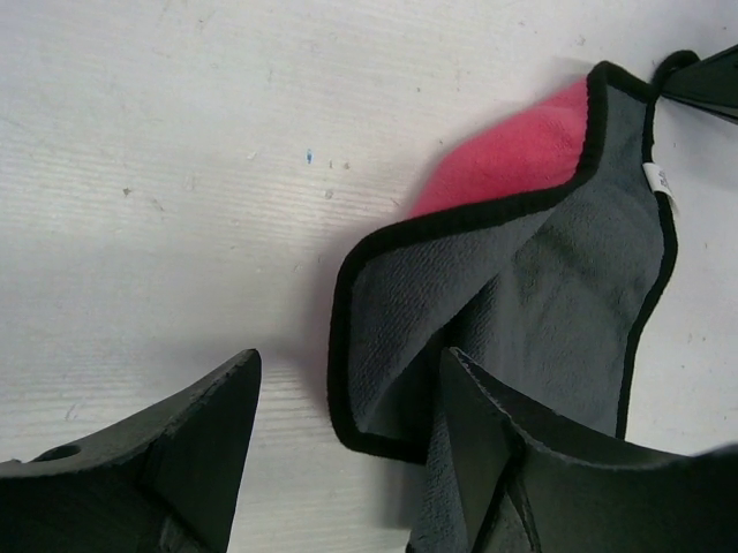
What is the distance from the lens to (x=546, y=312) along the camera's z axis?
25.2 centimetres

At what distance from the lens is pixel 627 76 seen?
261 millimetres

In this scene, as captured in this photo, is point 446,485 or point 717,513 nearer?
point 717,513

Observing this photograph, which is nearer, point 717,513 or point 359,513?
point 717,513

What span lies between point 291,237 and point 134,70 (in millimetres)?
91

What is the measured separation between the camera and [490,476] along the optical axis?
0.091 m

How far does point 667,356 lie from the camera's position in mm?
304

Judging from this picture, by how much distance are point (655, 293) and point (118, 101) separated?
31.6 cm

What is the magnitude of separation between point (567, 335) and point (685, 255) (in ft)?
0.391

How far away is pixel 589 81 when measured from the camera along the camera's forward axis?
0.237m

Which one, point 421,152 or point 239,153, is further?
point 421,152

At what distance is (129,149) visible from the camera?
180 millimetres

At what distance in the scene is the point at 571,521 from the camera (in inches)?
2.25

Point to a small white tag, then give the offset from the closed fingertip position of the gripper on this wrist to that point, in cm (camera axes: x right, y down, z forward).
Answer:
(657, 179), offset (18.3, -8.7, 12.8)

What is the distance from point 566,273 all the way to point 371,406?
0.458 feet

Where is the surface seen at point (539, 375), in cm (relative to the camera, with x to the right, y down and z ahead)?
(9.2, 5.4, 25.4)

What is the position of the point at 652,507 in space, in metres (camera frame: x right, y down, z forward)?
(0.028, 0.023, 0.045)

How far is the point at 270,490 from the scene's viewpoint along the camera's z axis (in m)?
0.210
